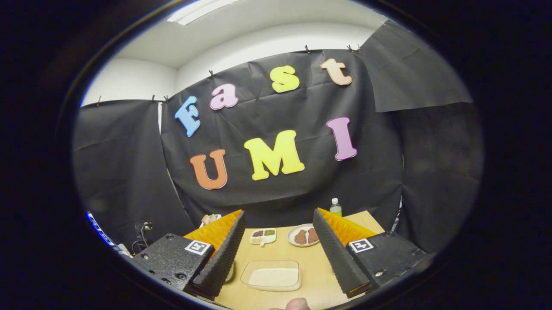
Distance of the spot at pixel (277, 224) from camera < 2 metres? yes
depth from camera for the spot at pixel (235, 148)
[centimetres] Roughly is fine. Depth: 100 centimetres.
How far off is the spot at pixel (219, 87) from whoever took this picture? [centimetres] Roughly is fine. 97 centimetres from the camera.
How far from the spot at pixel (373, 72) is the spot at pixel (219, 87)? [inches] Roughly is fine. About 53 inches apart.
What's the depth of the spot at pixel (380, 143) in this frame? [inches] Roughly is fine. The camera is 33 inches from the spot at pixel (380, 143).
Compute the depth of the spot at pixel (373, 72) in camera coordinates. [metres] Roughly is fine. It's 0.75 metres away.
